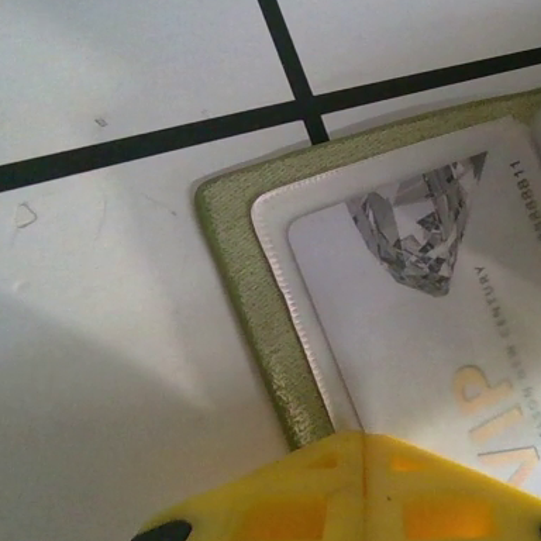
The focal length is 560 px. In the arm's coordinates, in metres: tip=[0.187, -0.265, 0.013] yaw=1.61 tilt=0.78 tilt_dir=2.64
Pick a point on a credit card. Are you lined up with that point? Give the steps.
Credit card: pixel (465, 343)
Where the gripper would land if lowered straight down: (344, 459)
Gap right in the image ≈ 0.021 m
Gap up in the image ≈ 0.020 m
Image right, in the arm's axes = (cos(yaw), sin(yaw)) = (cos(1.61), sin(1.61)) = (-0.039, 0.999)
Image up, in the arm's axes = (-sin(yaw), cos(yaw)) = (-0.999, -0.039)
Move = gap right · image right + gap up · image up = 0.021 · (-0.039, 0.999) + 0.020 · (-0.999, -0.039) = (-0.021, 0.020) m
Goal = tip + move = (0.187, -0.265) + (-0.021, 0.020) = (0.166, -0.245) m
Distance to move = √((-0.021)² + 0.020²) = 0.029 m
Lined up (within 0.02 m)? 0.029 ≥ 0.02, so no
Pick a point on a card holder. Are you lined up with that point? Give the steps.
Card holder: pixel (245, 300)
Where the gripper would land if lowered straight down: (344, 459)
Gap right in the image ≈ -0.019 m
Gap up in the image ≈ 0.027 m
Image right, in the arm's axes = (cos(yaw), sin(yaw)) = (cos(1.61), sin(1.61)) = (-0.039, 0.999)
Image up, in the arm's axes = (-sin(yaw), cos(yaw)) = (-0.999, -0.039)
Move = gap right · image right + gap up · image up = -0.019 · (-0.039, 0.999) + 0.027 · (-0.999, -0.039) = (-0.026, -0.020) m
Goal = tip + move = (0.187, -0.265) + (-0.026, -0.020) = (0.161, -0.285) m
Distance to move = √((-0.026)² + (-0.020)²) = 0.033 m
Lined up (within 0.02 m)? 0.033 ≥ 0.02, so no
